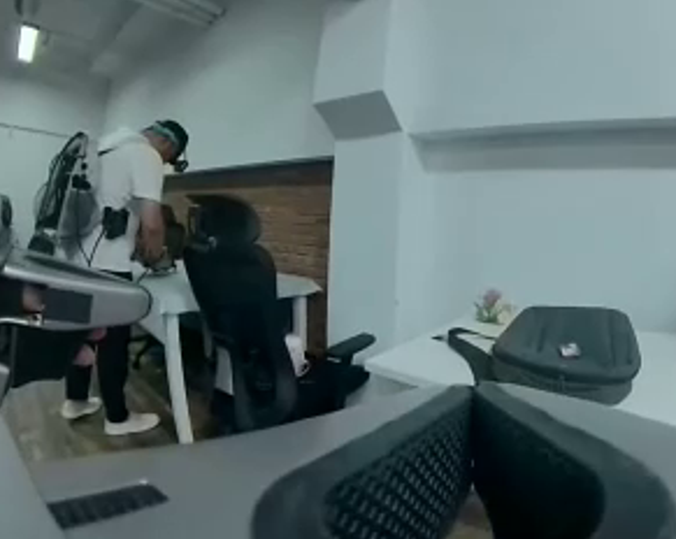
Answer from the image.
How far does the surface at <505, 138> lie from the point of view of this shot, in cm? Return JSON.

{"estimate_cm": 125.9}

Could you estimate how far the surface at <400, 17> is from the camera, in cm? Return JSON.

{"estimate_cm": 129.1}

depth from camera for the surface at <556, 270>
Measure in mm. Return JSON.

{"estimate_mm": 1167}

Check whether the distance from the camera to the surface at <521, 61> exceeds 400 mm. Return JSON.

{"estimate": true}

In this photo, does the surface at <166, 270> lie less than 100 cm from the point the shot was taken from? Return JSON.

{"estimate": false}

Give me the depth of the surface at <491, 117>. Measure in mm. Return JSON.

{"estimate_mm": 1152}

